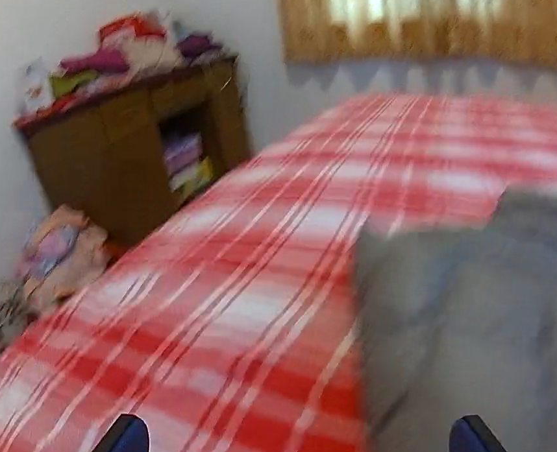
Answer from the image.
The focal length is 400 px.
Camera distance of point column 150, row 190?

171.8 centimetres.

